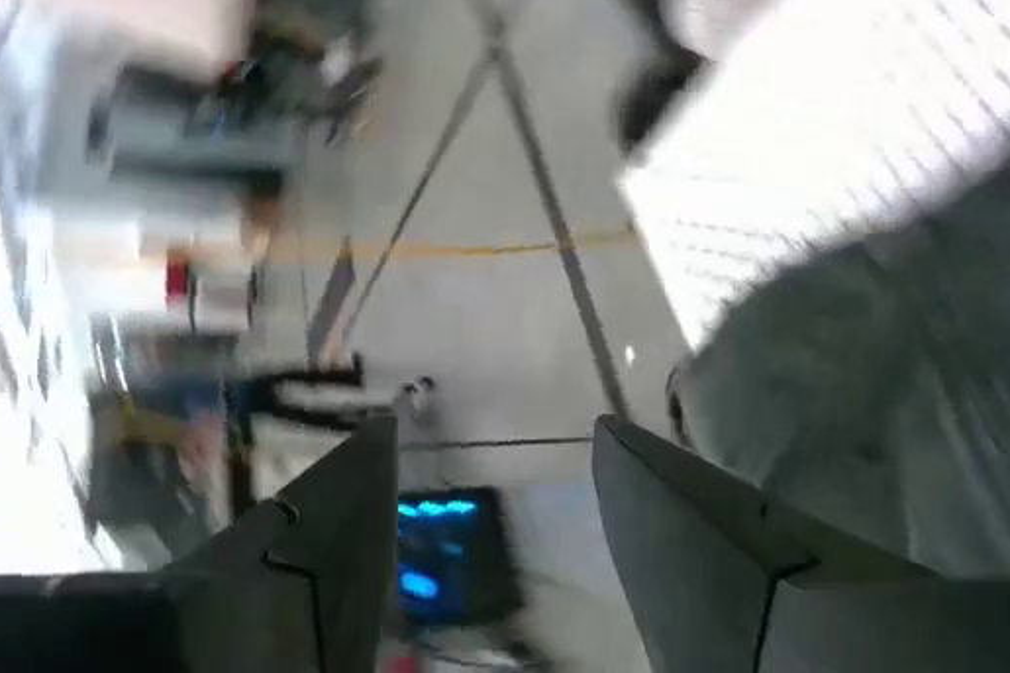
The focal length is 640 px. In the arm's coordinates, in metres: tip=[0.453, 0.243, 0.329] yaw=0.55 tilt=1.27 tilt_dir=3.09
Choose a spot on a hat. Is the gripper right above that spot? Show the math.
Hat: pixel (901, 377)
Spot straight below the gripper: (1007, 445)
Gap right in the image ≈ -0.027 m
Gap up in the image ≈ 0.021 m
Image right, in the arm's axes = (cos(yaw), sin(yaw)) = (cos(0.55), sin(0.55)) = (0.853, 0.523)
Image up, in the arm's axes = (-sin(yaw), cos(yaw)) = (-0.523, 0.853)
Move = gap right × image right + gap up × image up = -0.027 × (0.853, 0.523) + 0.021 × (-0.523, 0.853) = (-0.034, 0.004) m
Goal = tip + move = (0.453, 0.243) + (-0.034, 0.004) = (0.419, 0.247) m
Distance to move = √((-0.034)² + 0.004²) = 0.034 m
Lined up (within 0.02 m)? 0.034 ≥ 0.02, so no
